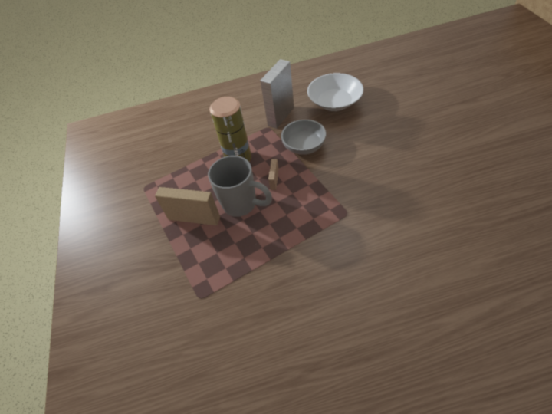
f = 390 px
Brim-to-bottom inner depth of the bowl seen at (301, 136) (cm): 2.0
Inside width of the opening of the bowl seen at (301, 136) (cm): 8.1
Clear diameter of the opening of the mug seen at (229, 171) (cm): 6.8
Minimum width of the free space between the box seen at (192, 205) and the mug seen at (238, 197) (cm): 0.7
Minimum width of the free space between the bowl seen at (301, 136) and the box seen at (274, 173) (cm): 3.8
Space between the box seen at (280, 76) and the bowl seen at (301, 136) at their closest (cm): 3.4
